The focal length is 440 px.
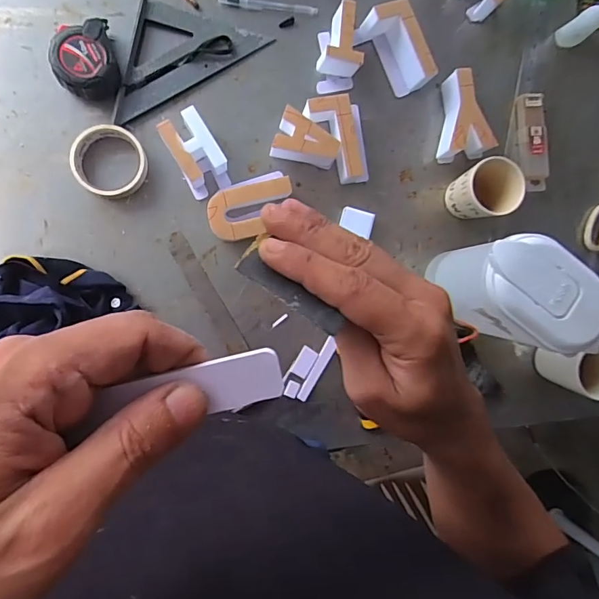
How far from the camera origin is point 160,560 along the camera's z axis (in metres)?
0.270

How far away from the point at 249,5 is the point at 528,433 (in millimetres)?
1487

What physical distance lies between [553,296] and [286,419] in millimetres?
360

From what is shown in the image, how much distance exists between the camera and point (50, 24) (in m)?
0.560

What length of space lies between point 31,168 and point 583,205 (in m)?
0.806

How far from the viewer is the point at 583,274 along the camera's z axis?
476mm

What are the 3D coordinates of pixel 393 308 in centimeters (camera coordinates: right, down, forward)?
(4.2, 0.4, 20.2)

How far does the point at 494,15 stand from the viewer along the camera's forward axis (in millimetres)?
672

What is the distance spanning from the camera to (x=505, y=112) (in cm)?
67.7

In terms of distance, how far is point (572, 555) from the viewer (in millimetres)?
327

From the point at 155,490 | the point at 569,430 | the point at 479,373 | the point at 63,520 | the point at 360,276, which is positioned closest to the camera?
the point at 63,520

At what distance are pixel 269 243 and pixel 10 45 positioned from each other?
23.29 inches

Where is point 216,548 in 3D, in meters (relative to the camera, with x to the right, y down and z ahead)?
(-0.051, 0.152, 0.279)

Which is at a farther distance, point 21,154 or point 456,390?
point 21,154

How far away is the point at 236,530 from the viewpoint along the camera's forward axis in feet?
0.963

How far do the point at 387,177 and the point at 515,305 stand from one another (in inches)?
10.55

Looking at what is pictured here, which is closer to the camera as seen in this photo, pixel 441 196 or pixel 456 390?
pixel 456 390

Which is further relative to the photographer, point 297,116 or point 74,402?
point 297,116

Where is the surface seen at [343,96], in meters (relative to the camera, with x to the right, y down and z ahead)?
(0.058, -0.271, 0.577)

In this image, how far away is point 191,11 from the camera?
582 millimetres

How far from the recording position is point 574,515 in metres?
1.404

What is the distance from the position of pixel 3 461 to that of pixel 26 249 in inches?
20.48

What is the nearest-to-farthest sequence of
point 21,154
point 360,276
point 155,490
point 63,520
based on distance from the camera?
point 63,520 < point 360,276 < point 155,490 < point 21,154
